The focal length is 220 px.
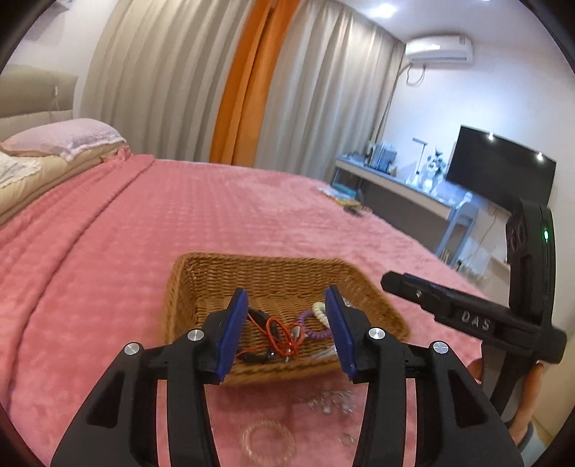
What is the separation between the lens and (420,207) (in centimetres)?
166.3

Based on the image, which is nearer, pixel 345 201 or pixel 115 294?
pixel 115 294

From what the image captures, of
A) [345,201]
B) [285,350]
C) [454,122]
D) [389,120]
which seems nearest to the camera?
[285,350]

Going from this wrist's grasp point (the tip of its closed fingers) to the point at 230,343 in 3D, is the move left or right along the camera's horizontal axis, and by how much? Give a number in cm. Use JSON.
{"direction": "left", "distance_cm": 2.3}

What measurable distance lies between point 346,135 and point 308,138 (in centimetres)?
43.8

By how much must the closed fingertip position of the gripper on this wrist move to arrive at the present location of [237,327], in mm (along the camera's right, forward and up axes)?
(-23, -35, -7)

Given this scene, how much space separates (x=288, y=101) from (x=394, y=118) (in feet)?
4.03

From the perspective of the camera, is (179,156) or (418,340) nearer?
(418,340)

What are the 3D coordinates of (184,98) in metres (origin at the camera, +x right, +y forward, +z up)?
(-0.856, 1.422, 1.156)

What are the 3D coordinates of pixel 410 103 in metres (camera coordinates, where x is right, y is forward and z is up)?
(1.326, 1.793, 1.452)

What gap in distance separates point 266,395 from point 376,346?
0.18 metres

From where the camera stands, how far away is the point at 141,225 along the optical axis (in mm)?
425

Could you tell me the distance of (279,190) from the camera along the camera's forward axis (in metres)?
0.98

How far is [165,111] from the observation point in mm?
1428

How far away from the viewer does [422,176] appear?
1.74 m

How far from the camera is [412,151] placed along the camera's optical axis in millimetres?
1845

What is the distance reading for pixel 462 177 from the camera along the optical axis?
4.356 feet

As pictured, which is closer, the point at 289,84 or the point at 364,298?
the point at 364,298

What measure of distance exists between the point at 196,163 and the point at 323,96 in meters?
1.45

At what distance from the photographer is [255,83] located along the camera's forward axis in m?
1.58

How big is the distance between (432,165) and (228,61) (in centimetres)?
201.4

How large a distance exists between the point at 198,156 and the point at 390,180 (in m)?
1.60

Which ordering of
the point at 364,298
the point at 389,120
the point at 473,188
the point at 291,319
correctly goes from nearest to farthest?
the point at 291,319 < the point at 364,298 < the point at 473,188 < the point at 389,120

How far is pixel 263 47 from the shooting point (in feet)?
4.66

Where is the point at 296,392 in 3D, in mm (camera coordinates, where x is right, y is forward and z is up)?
(10, 199, -169)

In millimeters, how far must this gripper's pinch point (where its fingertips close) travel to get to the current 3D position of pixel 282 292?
213

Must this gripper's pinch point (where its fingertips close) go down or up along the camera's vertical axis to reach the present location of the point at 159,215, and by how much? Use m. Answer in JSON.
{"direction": "up", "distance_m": 0.090}
